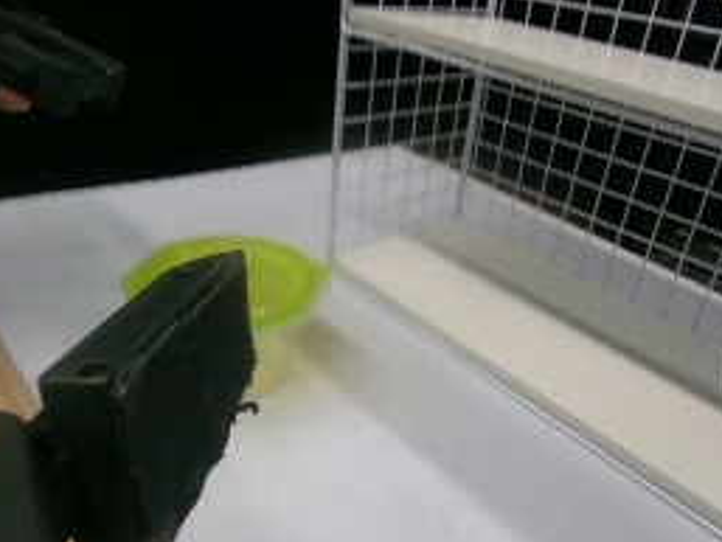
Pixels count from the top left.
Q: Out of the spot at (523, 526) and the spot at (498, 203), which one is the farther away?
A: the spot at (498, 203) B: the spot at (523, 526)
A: A
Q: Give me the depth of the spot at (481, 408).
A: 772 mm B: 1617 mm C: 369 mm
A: C
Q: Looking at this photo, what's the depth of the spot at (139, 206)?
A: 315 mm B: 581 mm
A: B
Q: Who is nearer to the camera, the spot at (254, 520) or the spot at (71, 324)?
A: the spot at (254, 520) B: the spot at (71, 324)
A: A
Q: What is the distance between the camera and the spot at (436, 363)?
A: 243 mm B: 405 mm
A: B
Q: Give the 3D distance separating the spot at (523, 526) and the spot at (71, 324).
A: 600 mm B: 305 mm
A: B
